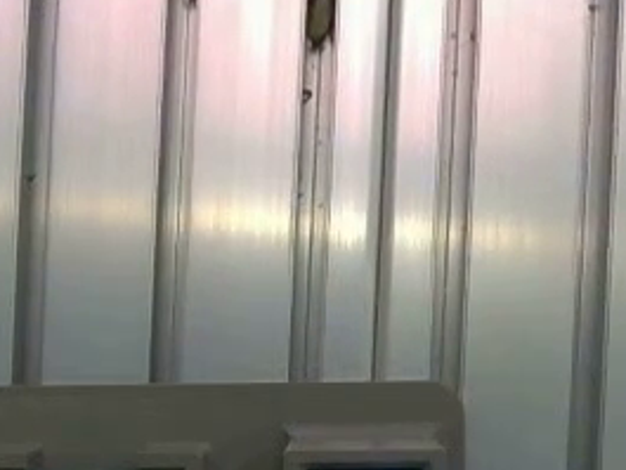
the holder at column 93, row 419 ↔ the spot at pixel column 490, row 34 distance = 16 cm
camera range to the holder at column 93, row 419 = 26 cm
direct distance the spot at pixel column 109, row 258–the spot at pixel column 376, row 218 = 8 cm
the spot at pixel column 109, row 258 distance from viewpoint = 27 cm
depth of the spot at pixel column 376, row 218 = 27 cm
